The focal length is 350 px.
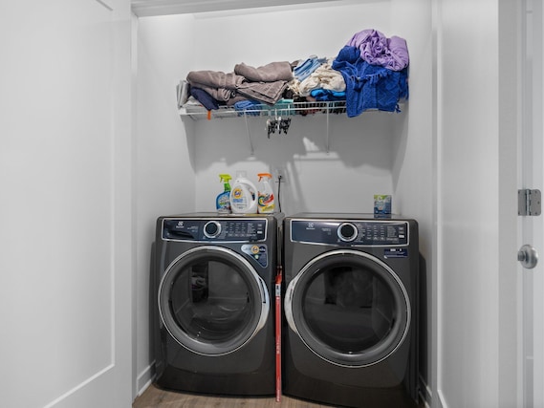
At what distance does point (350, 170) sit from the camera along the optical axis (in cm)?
252

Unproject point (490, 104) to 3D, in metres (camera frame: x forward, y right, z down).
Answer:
(0.93, 0.58, -0.26)

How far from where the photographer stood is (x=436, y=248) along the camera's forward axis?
1520mm

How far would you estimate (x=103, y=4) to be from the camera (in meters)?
1.29

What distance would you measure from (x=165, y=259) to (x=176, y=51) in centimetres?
141

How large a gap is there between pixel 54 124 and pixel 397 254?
1478 mm

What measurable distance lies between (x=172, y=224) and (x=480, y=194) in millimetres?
1403

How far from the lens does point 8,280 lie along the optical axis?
3.03 ft

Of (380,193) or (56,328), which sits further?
(380,193)

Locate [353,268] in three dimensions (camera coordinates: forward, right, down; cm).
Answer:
(172, 40, 32)

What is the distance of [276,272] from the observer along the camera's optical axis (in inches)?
71.3

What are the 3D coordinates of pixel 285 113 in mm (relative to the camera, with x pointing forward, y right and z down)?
(2313, 88, -608)

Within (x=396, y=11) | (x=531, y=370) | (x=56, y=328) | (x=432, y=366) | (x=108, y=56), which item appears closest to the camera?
(x=531, y=370)

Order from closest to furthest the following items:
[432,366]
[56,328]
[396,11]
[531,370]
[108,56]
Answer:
[531,370] < [56,328] < [108,56] < [432,366] < [396,11]

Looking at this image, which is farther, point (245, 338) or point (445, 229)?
point (245, 338)

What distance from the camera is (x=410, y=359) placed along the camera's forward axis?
1.62 meters

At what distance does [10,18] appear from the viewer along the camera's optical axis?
92 centimetres

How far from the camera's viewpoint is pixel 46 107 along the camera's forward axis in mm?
1041

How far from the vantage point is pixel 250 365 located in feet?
5.72

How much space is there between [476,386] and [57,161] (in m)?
1.46

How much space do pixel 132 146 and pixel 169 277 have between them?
2.28 feet

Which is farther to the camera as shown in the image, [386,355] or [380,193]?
[380,193]

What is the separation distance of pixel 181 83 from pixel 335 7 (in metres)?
1.27
